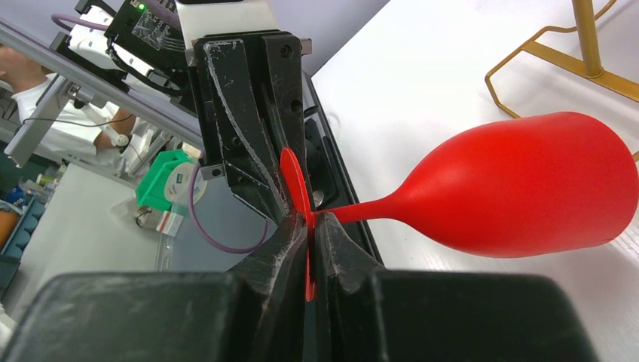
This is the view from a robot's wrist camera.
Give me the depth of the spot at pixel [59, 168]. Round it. Roughly 99 inches from the viewpoint.
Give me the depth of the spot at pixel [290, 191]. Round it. Roughly 7 inches from the viewpoint.
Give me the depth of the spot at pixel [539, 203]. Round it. Roughly 6 inches from the viewpoint.
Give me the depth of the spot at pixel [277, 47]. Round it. Roughly 7 inches from the viewpoint.
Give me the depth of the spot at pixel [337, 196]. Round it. Roughly 19 inches from the viewpoint.
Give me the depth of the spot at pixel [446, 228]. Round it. Roughly 6 inches from the viewpoint.
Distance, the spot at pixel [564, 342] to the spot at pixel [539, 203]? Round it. 6 inches
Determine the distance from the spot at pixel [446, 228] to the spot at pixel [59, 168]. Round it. Just about 124 inches.
